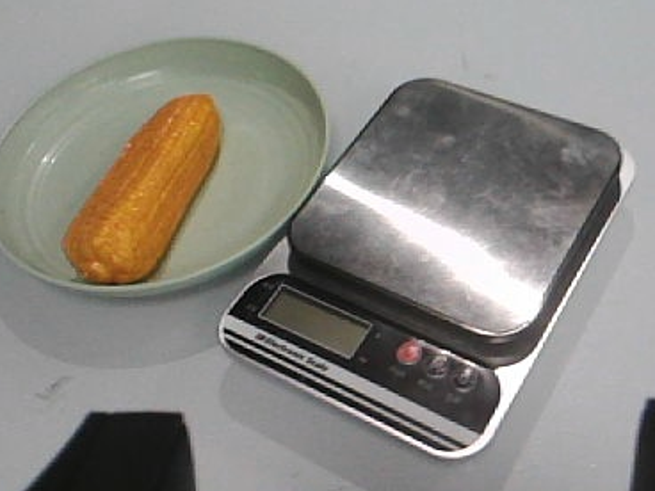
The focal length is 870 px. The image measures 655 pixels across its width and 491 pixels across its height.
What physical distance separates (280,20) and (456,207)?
0.817 feet

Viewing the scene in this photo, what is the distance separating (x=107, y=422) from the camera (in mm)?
108

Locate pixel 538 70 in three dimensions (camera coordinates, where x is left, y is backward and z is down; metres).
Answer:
(-0.134, -0.547, -0.111)

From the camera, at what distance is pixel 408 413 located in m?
0.386

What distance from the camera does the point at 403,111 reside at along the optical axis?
48.2 centimetres

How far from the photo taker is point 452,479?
389 mm

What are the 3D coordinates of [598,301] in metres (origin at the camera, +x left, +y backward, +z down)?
(-0.136, -0.433, 0.028)

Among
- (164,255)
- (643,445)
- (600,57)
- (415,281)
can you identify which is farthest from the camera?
(600,57)

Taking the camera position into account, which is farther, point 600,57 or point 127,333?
point 600,57

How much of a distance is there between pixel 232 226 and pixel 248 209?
0.58 inches

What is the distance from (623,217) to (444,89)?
0.400 ft

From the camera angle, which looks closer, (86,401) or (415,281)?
(415,281)

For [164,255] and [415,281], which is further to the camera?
[164,255]

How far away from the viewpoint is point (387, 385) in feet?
1.298

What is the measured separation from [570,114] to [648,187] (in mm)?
72

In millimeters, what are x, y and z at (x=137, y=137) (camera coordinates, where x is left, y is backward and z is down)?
(105, -496, -60)

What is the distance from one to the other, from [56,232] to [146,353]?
100 millimetres

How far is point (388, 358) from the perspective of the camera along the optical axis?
40.4 cm

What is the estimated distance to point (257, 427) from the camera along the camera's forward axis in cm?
42.1

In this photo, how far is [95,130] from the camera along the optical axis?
0.555 meters

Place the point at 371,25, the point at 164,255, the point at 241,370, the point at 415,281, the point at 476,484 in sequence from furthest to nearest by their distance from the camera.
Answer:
the point at 371,25
the point at 164,255
the point at 241,370
the point at 415,281
the point at 476,484

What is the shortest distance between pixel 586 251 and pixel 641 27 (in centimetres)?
21.7

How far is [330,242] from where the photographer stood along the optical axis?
1.423 ft
